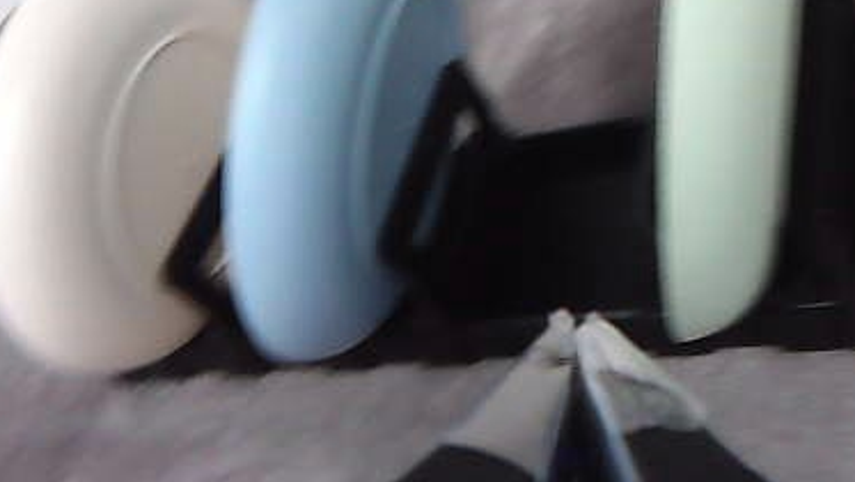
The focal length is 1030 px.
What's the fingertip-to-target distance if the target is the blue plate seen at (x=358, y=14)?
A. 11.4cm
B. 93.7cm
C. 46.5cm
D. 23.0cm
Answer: D. 23.0cm
